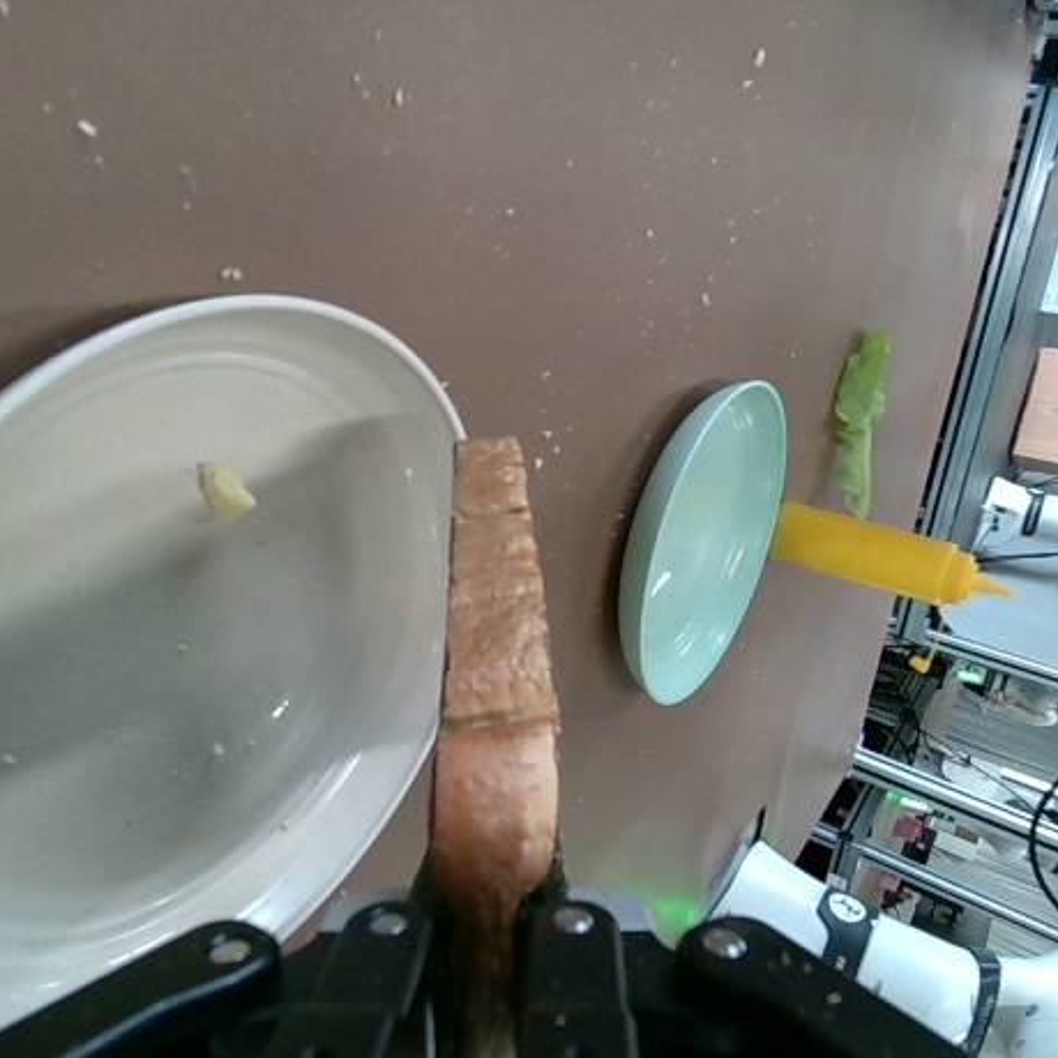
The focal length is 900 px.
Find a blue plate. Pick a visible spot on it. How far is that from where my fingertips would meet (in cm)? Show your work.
Where the fingertips would meet: at (497, 852), depth ≈ 16.4 cm
Blue plate: at (713, 494), depth ≈ 55.8 cm
Ahead = object depth − fingertip depth = 55.8 − 16.4 = 39.4 cm
Right of the fingertips ≈ 11.0 cm
Down from the fingertips ≈ -7.5 cm
Total distance = √(ahead² + right² + down²) = √(39.4² + 11.0² + (-7.5)²) = 41.6 cm
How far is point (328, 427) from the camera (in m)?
0.260
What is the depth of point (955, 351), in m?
1.294
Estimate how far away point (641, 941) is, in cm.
12.0
